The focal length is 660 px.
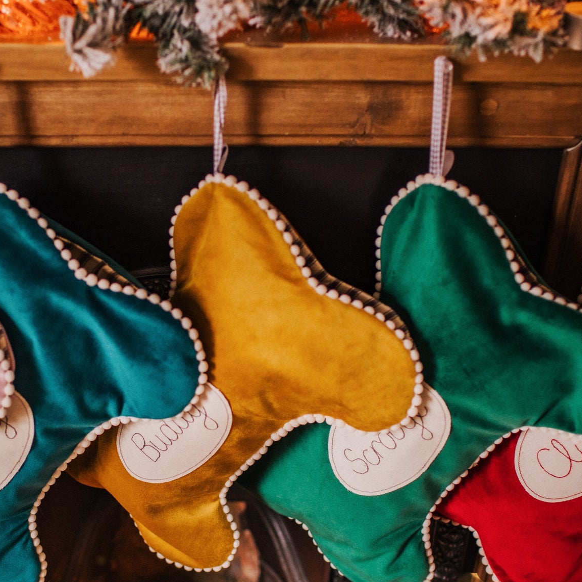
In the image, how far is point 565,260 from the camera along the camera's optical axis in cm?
83

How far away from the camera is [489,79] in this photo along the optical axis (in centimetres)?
69

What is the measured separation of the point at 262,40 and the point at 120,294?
294mm

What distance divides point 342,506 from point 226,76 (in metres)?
0.53

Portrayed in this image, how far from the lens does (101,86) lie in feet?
2.29

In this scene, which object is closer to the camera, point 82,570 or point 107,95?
point 107,95

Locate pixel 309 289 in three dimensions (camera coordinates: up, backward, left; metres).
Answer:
(0.00, -0.68, -0.02)

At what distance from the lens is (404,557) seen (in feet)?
2.82

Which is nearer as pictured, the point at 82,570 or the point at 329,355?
the point at 329,355

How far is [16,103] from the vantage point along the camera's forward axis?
0.71 meters

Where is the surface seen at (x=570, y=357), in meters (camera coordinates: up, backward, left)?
(-0.07, -0.67, -0.29)

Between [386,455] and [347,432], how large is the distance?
0.05 metres

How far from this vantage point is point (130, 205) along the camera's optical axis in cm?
79

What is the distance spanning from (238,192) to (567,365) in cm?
38

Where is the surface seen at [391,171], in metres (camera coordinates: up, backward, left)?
(0.14, -0.77, -0.12)

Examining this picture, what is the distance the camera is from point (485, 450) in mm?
778

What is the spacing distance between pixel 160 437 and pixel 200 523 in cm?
16

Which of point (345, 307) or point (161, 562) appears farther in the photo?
point (161, 562)

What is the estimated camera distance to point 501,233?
68 cm

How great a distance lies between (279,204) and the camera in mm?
790

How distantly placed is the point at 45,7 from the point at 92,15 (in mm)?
159
